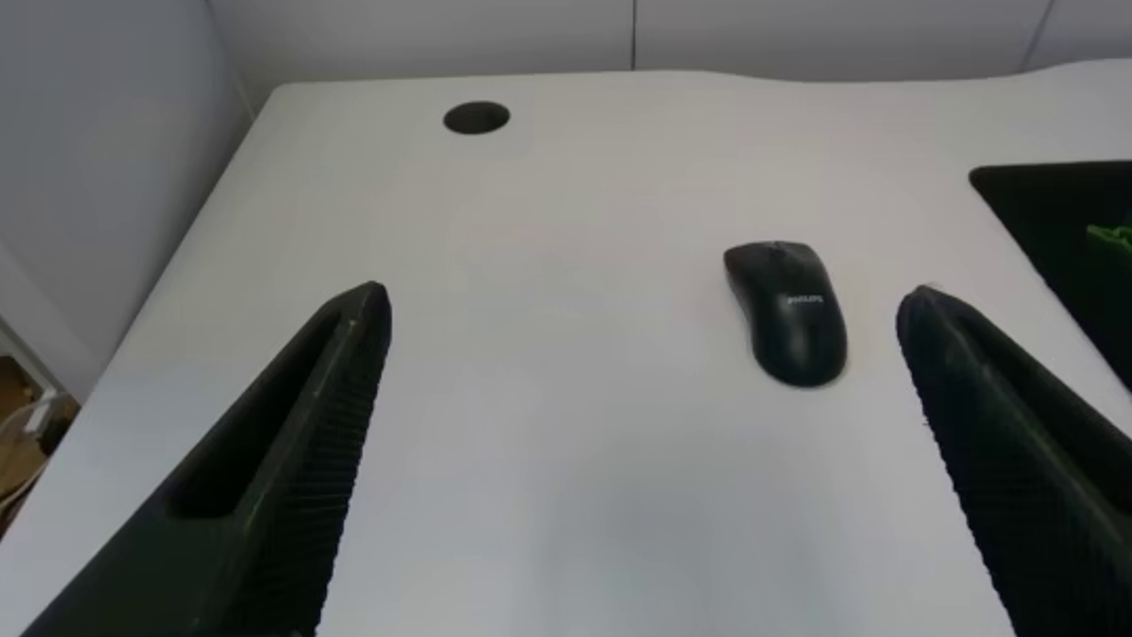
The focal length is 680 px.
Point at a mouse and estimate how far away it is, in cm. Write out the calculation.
Position in the image: (787, 311)
Endpoints: (750, 325), (835, 297)
Size in the image = sqrt((835 - 750)^2 + (325 - 297)^2) = 89 px
True size: about 5.1 cm
Distance = focal length * true size / size in the image = 680 * 5.1 / 89 = 39.0 cm
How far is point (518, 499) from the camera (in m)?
0.34
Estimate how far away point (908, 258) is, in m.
0.46
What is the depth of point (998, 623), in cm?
29.2
